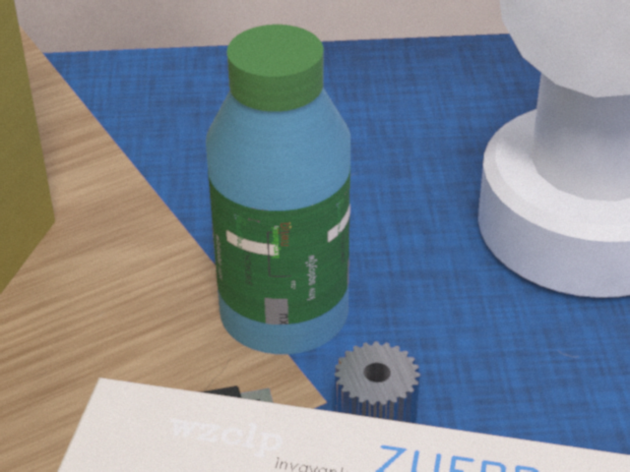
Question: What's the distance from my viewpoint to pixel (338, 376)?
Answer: 412mm.

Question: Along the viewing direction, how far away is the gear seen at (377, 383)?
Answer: 410mm.

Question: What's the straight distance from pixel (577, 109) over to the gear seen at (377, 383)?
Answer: 119mm.

